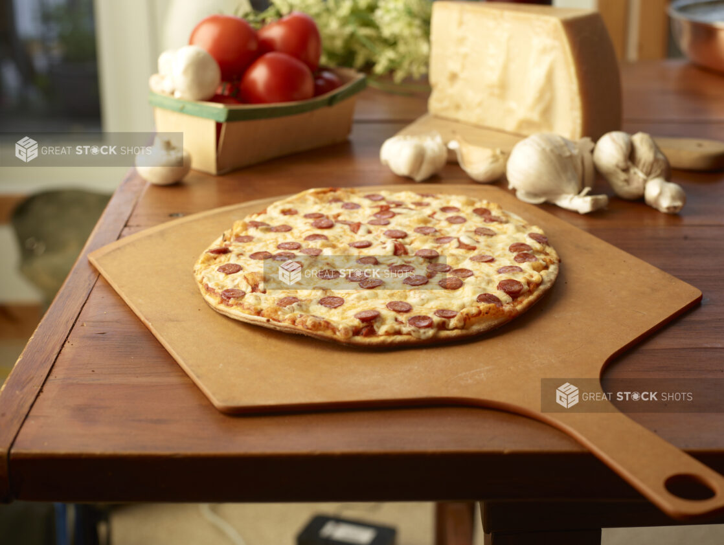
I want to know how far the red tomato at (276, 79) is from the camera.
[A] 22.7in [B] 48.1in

[B] 48.1in

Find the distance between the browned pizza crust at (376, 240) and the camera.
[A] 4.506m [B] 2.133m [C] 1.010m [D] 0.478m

[C] 1.010m

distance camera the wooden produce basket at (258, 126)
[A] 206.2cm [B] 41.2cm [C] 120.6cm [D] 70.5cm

[C] 120.6cm

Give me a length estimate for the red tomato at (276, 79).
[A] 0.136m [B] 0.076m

[B] 0.076m

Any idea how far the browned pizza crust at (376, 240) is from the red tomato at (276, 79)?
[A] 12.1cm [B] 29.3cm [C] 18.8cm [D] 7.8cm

[B] 29.3cm

